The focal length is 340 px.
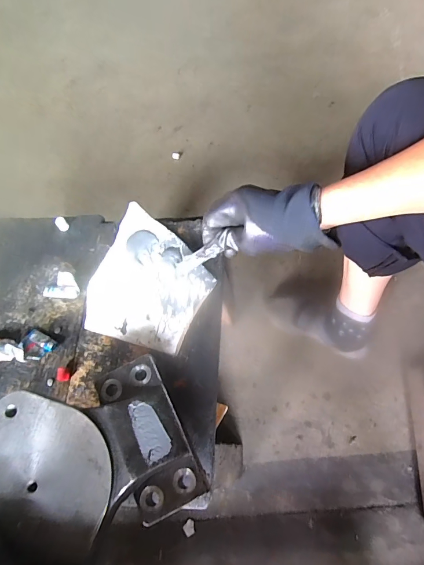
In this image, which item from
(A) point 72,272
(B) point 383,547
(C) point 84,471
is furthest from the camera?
(B) point 383,547

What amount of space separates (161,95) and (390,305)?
837mm

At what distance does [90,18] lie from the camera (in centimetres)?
121.7

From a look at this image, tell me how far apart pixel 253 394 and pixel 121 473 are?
1.371ft

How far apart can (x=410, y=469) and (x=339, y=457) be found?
0.129m

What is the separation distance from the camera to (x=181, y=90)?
3.479 feet

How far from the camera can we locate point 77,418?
299 millimetres

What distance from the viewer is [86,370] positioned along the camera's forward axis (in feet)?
1.317

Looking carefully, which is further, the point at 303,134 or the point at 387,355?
the point at 303,134

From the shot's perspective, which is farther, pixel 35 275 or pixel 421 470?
pixel 421 470

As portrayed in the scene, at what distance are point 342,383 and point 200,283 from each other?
16.32 inches

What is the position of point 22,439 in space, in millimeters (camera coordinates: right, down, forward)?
(-163, 138, 299)

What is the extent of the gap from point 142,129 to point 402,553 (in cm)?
110.2

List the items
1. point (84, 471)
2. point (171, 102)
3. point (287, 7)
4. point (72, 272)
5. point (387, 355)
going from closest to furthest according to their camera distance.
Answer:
point (84, 471)
point (72, 272)
point (387, 355)
point (171, 102)
point (287, 7)

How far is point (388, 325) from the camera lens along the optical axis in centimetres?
67.6

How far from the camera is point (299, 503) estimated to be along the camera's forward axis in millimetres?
550

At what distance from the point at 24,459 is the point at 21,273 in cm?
25.9

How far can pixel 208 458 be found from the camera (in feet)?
1.113

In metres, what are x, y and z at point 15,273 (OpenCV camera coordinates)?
(-0.251, -0.007, 0.477)

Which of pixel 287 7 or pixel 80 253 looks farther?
pixel 287 7

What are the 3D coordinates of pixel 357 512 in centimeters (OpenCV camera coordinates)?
(25.2, 40.2, 52.9)

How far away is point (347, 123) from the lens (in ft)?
3.016

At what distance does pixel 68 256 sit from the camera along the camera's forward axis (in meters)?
0.476
